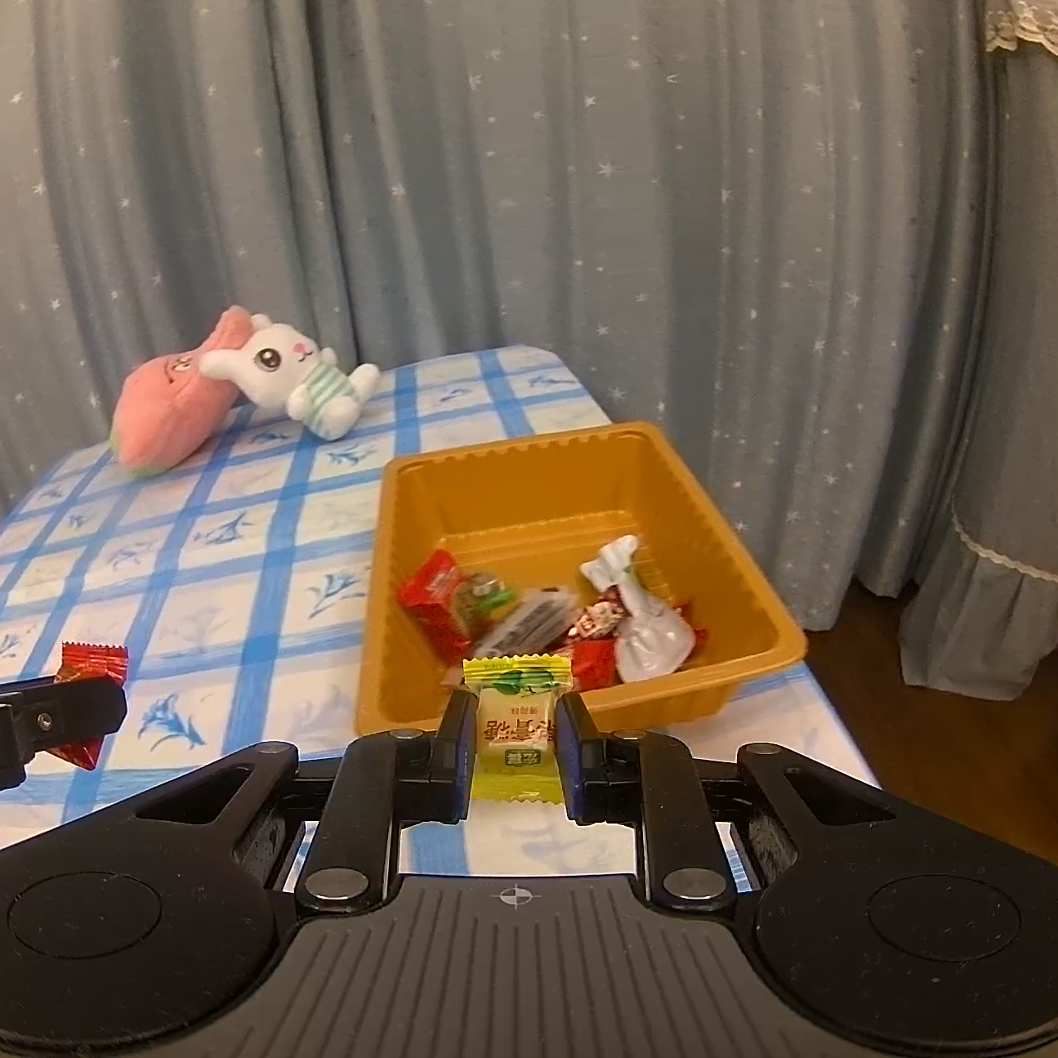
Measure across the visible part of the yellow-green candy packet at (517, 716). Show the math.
True size ≈ 3.4 cm
Edge pixels: (517, 656), (517, 800)
Size in the image = 800 − 656 = 144 px
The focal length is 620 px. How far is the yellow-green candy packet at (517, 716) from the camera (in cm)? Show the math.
Depth = focal length × true size / size in the image = 620 × 3.4 / 144 = 14.6 cm
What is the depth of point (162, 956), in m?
0.041
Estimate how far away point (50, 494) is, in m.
0.676
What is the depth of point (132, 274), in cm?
72.1
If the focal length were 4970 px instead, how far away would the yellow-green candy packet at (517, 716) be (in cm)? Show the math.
Depth = focal length × true size / size in the image = 4970 × 3.4 / 144 = 117.3 cm
